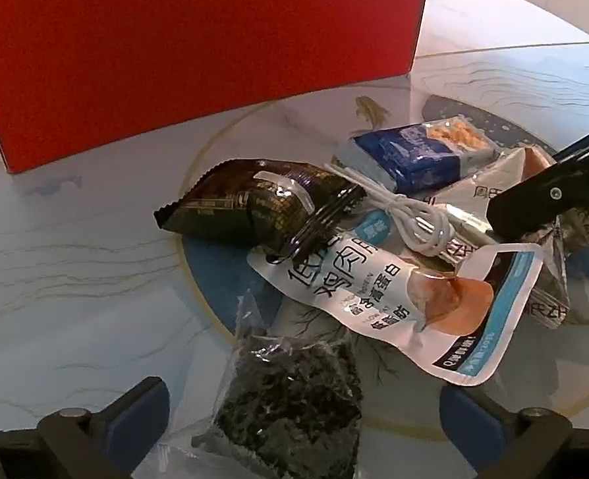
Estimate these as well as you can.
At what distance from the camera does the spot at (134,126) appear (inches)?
10.5 in.
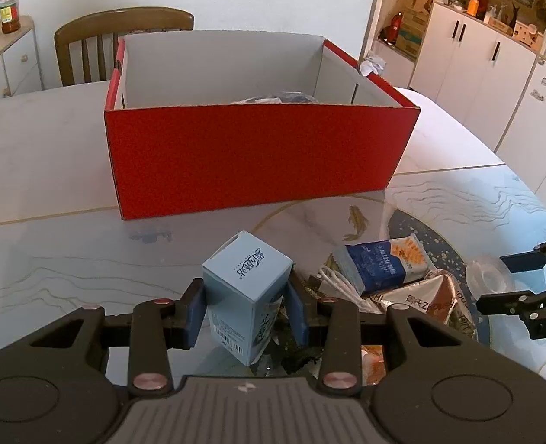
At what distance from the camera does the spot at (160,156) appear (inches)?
8.8 in.
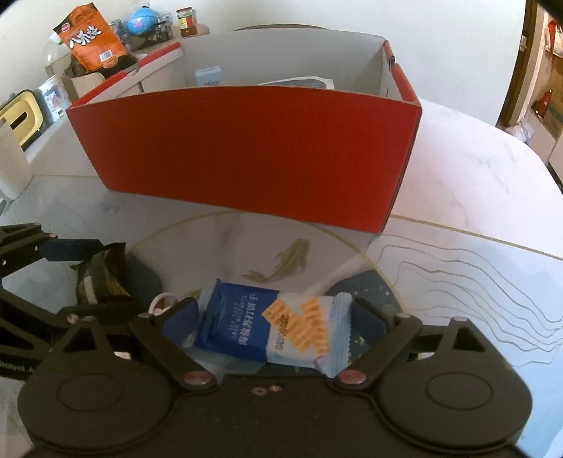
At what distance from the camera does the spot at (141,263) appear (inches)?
7.3 in.
